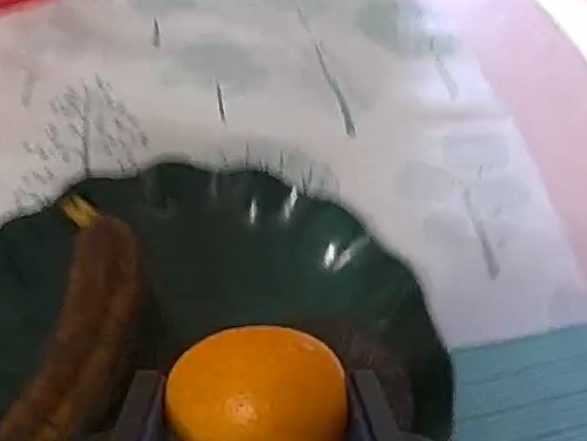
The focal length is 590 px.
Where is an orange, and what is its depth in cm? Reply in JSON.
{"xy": [254, 402], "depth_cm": 10.4}
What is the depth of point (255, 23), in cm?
41.4
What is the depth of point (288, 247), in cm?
27.8
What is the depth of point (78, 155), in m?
0.339
